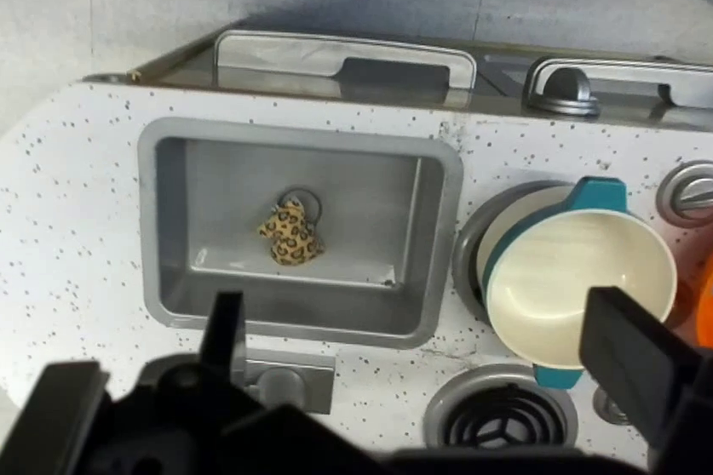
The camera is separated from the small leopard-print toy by 602 millimeters.
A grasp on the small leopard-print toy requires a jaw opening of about 43 millimeters.
